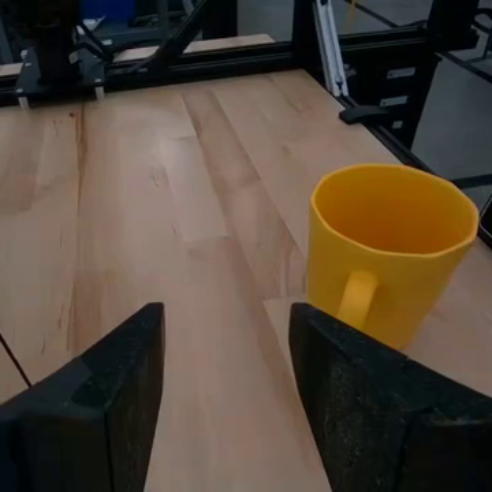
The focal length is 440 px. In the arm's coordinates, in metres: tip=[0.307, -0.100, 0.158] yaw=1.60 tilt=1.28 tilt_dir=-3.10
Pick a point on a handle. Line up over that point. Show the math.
Handle: at (360, 291)
Spot straight below the gripper: below the image
Offset right in the image ≈ 0.069 m
Offset up in the image ≈ 0.087 m
Image right, in the arm's axes = (cos(yaw), sin(yaw)) = (cos(1.60), sin(1.60)) = (-0.029, 1.000)
Image up, in the arm's axes = (-sin(yaw), cos(yaw)) = (-1.000, -0.029)
Move = offset right × image right + offset up × image up = 0.069 × (-0.029, 1.000) + 0.087 × (-1.000, -0.029) = (-0.089, 0.066) m
Goal = tip + move = (0.307, -0.100) + (-0.089, 0.066) = (0.218, -0.034) m
Length of the move = √((-0.089)² + 0.066²) = 0.111 m
Lined up already (within 0.02 m)? 0.111 ≥ 0.02, so no
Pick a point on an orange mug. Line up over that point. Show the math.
Orange mug: at (392, 217)
Spot straight below the gripper: below the image
Offset right in the image ≈ 0.116 m
Offset up in the image ≈ 0.170 m
Image right, in the arm's axes = (cos(yaw), sin(yaw)) = (cos(1.60), sin(1.60)) = (-0.029, 1.000)
Image up, in the arm's axes = (-sin(yaw), cos(yaw)) = (-1.000, -0.029)
Move = offset right × image right + offset up × image up = 0.116 × (-0.029, 1.000) + 0.170 × (-1.000, -0.029) = (-0.173, 0.111) m
Goal = tip + move = (0.307, -0.100) + (-0.173, 0.111) = (0.134, 0.011) m
Length of the move = √((-0.173)² + 0.111²) = 0.206 m
Lined up already (within 0.02 m)? 0.206 ≥ 0.02, so no
